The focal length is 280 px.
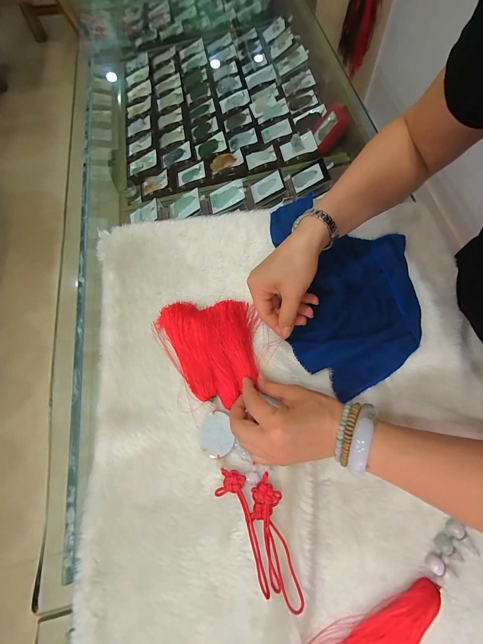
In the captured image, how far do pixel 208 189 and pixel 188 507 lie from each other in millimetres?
580

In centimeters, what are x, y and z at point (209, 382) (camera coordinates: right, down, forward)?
(-3.6, 7.1, 35.8)

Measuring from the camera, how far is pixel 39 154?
1.648m

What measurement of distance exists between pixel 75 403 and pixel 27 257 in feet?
5.177

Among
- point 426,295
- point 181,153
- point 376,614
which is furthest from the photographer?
point 181,153

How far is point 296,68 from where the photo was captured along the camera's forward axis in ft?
2.109

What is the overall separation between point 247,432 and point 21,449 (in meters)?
1.369

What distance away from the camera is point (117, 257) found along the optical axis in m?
0.437

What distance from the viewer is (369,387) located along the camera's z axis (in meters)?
0.344

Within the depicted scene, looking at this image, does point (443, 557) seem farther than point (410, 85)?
No

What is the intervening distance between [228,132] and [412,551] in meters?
0.816

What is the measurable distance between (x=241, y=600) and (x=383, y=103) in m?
2.049

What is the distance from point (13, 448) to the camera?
1.273 metres

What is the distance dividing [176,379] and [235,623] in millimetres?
249

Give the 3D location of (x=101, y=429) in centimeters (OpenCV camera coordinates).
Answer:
(-16.0, 12.1, 36.4)

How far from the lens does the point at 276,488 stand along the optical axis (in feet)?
1.074

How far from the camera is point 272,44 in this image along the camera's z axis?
0.703 m

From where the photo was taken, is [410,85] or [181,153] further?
[410,85]

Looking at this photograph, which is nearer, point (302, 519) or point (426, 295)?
point (302, 519)

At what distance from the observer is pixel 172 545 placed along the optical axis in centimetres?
33.1

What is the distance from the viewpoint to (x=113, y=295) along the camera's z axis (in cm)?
41.8

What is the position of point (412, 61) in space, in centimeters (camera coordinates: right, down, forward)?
(90.9, -139.1, 122.7)

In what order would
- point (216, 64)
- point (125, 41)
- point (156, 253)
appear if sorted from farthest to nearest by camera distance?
1. point (125, 41)
2. point (216, 64)
3. point (156, 253)
